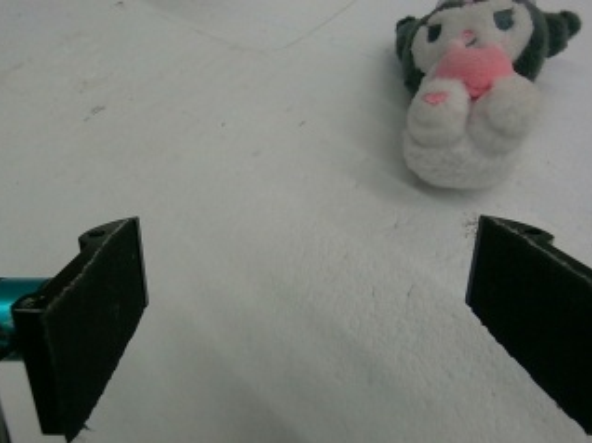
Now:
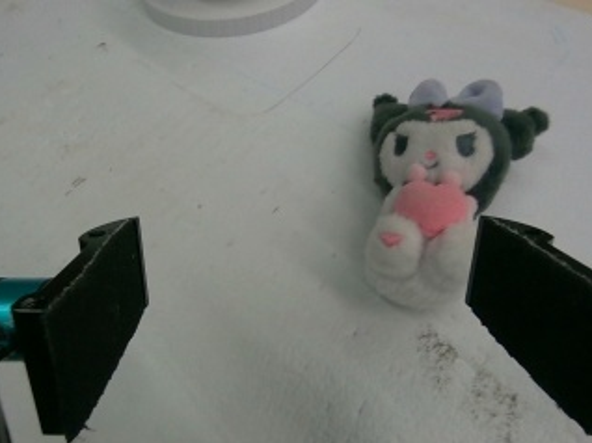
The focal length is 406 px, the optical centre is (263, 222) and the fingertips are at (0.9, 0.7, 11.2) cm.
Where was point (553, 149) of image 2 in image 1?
[581, 63]
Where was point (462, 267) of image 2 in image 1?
[515, 116]
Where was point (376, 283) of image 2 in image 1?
[419, 159]
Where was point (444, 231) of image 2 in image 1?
[491, 86]
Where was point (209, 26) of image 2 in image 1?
out of view
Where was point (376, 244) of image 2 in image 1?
[420, 105]
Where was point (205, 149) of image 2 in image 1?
[227, 78]
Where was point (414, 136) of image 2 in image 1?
[448, 20]
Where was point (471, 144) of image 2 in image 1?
[510, 18]
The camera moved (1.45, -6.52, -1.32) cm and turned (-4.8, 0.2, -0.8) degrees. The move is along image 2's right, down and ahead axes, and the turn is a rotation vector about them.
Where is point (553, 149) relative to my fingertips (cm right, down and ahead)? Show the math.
Same point in image 1: (581, 63)
Lens distortion: small
Without the rotation = (581, 63) rotated by (4.8, -0.2, 0.8) degrees = (593, 28)
Disparity in y = 28 − 149 = -121 px
Pixels from centre = 28 − 222 = -194 px
Depth = (focal length × move down − pixels from centre × move ahead) / disparity = (406 × (-6.52) − (-194) × (-1.32)) / (-121) = (-2647.12 − 256.08) / (-121) = -2903.2 / (-121) = 24.0 cm
Right of the camera ≈ 17.3 cm
Down from the camera ≈ -4.4 cm
Offset = (right, down, depth) − fingertips = (17.3, -4.4, 24.0) − (0.9, 0.7, 11.2) = (16.4, -5.1, 12.8) cm
Would the fingertips close on that exact spot? no
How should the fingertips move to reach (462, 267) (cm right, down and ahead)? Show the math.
Same point in image 1: (515, 116)
Lens distortion: small
Without the rotation = (515, 116) rotated by (4.8, -0.2, 0.8) degrees = (521, 83)
Disparity in y = 83 − 267 = -184 px
Pixels from centre = 83 − 222 = -139 px
Depth = (focal length × move down − pixels from centre × move ahead) / disparity = (406 × (-6.52) − (-139) × (-1.32)) / (-184) = (-2647.12 − 183.48) / (-184) = -2830.6 / (-184) = 15.4 cm
Right of the camera = (x − centre x) × depth / focal length = (462 − 263) × 15.4 / 406 = 7.5 cm
Down from the camera = (y − centre y) × depth / focal length = (267 − 222) × 15.4 / 406 = 1.7 cm
Offset = (right, down, depth) − fingertips = (7.5, 1.7, 15.4) − (0.9, 0.7, 11.2) = (6.6, 1.0, 4.2) cm
Would the fingertips close on that exact spot? no
